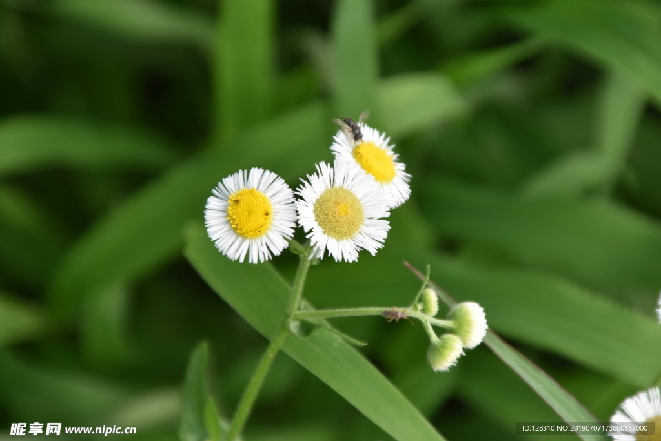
From the image, the width of the unopened bud cluster is estimated at 0.4 in.
Lengthwise, the green stem seen at (x=372, y=312) comes in at around 1.0 in.
The distance from the camera to the flower bud seen at (x=469, y=323) is 4.6 in.
